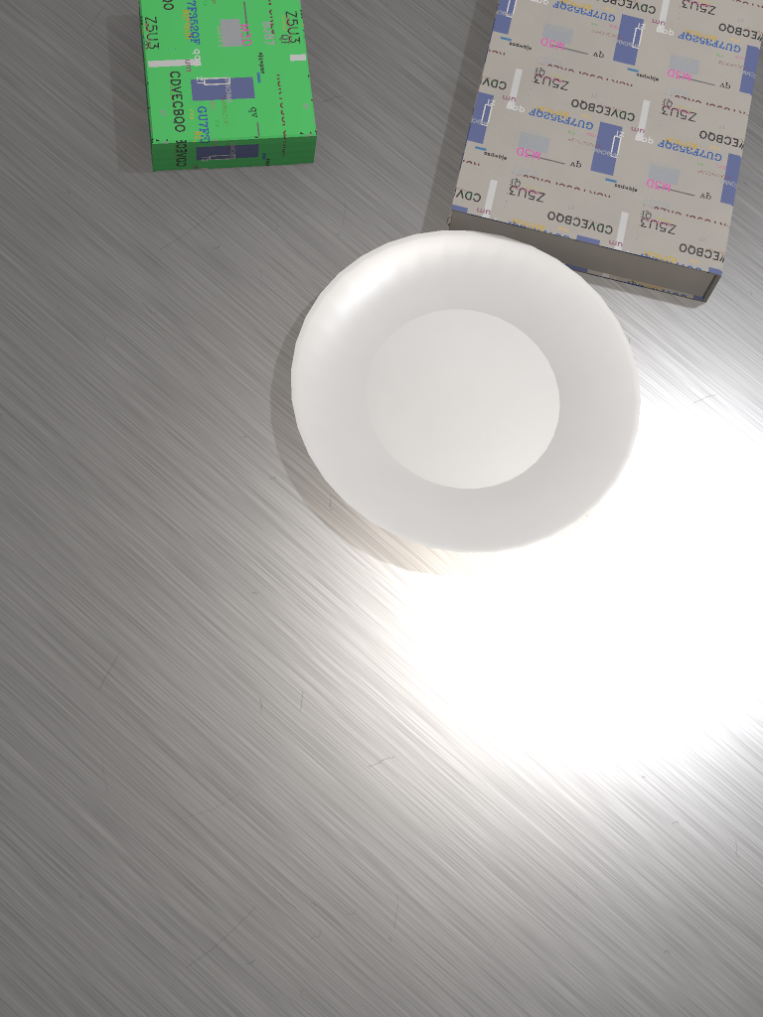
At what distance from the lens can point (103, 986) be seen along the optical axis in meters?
0.735

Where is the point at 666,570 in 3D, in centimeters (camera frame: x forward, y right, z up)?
(82.1, 12.6, -2.8)

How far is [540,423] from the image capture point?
83.6cm

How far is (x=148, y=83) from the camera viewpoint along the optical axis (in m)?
0.851

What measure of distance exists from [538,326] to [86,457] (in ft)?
0.702

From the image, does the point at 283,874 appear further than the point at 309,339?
No

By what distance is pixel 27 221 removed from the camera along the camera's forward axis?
850 millimetres

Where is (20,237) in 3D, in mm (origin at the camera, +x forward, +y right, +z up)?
(846, -165, 124)

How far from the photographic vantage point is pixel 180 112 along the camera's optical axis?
84.8 centimetres

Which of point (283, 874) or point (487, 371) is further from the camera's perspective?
point (487, 371)

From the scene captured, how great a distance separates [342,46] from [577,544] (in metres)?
0.275

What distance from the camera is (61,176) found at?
859 millimetres

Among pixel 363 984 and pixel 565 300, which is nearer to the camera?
pixel 363 984

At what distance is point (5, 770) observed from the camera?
2.497 feet

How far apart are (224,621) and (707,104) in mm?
337

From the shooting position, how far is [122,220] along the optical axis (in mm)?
855
